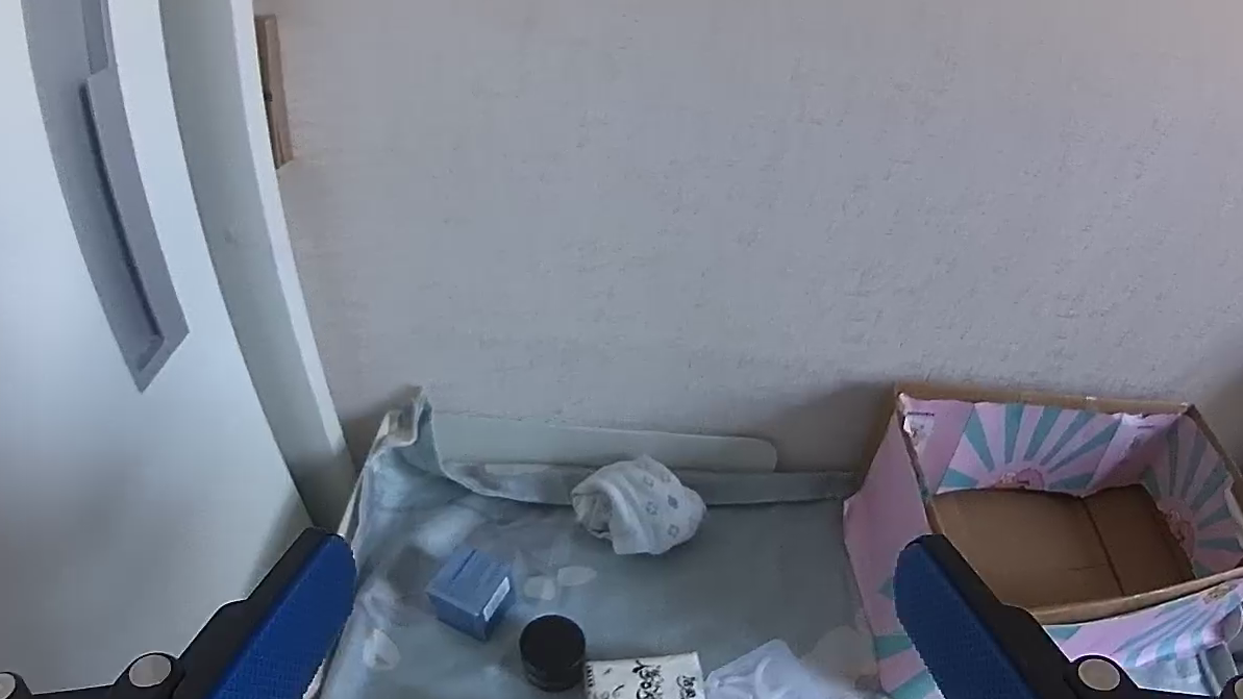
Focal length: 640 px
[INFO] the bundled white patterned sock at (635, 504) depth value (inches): 15.1
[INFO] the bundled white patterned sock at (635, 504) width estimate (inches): 2.7
